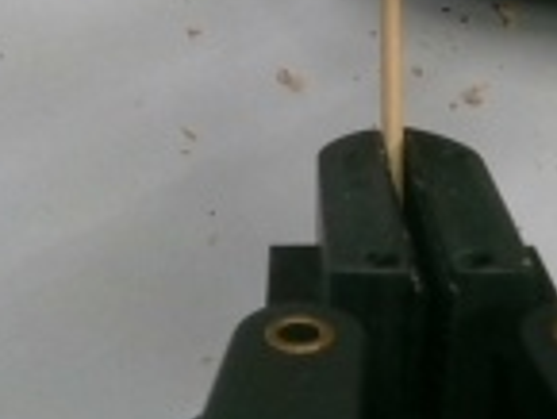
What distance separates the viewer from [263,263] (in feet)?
0.464

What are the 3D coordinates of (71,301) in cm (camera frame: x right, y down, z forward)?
(-3.2, 1.4, 13.2)

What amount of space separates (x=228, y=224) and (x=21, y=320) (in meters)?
0.037

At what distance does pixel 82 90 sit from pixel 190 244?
3.8 cm

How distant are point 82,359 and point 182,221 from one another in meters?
0.029

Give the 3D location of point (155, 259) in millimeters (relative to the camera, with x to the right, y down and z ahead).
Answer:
(-20, 8, 139)

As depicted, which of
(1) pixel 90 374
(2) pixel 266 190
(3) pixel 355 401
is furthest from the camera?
(2) pixel 266 190

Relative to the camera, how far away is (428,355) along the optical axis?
0.269 ft

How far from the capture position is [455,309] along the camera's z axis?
0.250 ft

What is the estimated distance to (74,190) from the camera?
0.470 feet

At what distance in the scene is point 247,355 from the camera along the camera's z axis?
7.0cm

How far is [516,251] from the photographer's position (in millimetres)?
79

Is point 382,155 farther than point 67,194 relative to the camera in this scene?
No

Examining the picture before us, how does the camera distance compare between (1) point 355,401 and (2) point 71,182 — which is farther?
(2) point 71,182

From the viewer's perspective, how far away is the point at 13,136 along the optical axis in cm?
14.7

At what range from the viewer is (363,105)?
6.48 inches
